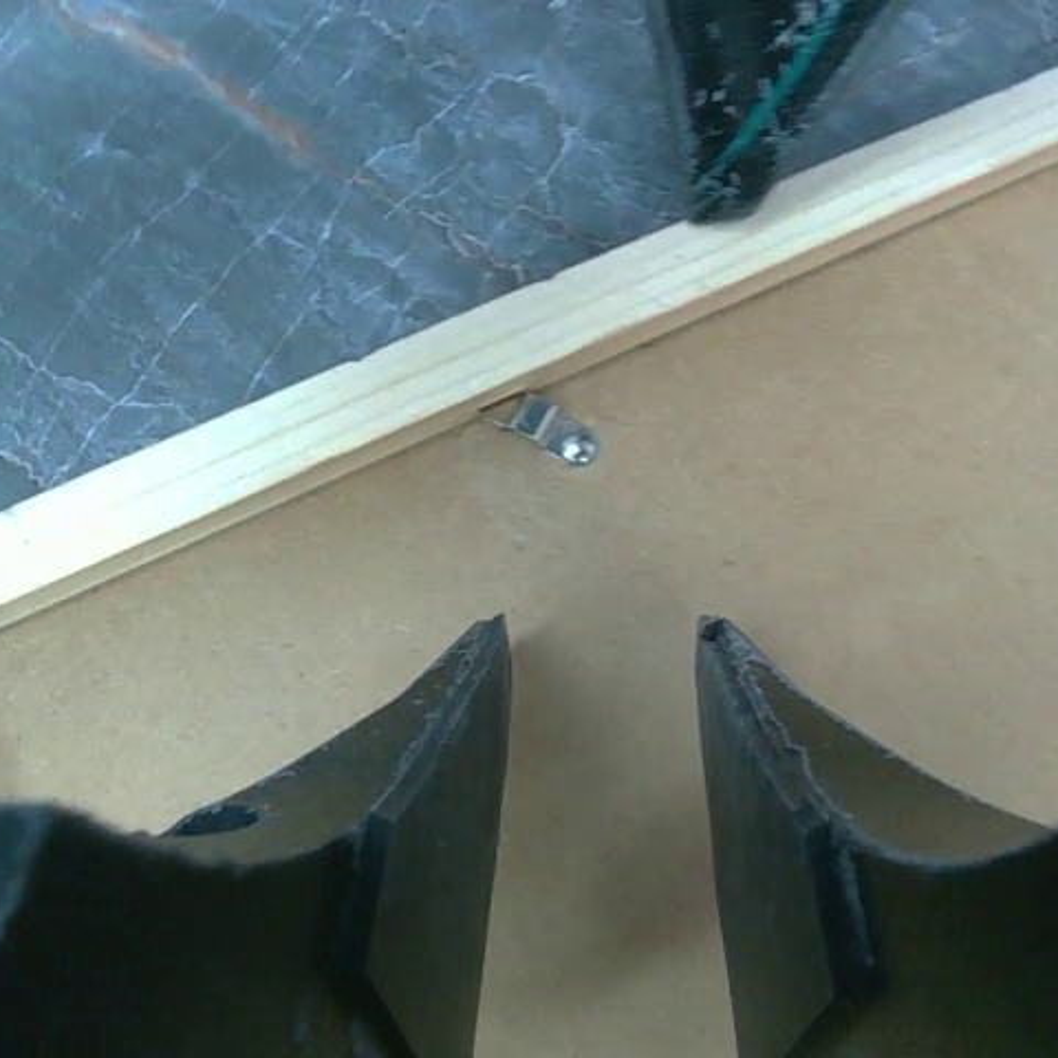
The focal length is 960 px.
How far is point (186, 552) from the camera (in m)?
0.161
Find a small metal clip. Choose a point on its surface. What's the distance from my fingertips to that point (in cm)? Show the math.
Where the fingertips would meet: at (602, 640), depth: about 15.0 cm
Small metal clip: at (543, 424), depth: about 16.9 cm
Ahead = object depth - fingertip depth = 16.9 - 15.0 = 1.9 cm
Right of the fingertips: about -1.1 cm
Down from the fingertips: about -3.6 cm
Total distance = sqrt(ahead^2 + right^2 + down^2) = sqrt(1.9^2 + (-1.1)^2 + (-3.6)^2) = 4.2 cm
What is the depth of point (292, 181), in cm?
19.0
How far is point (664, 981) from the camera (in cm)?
15.2
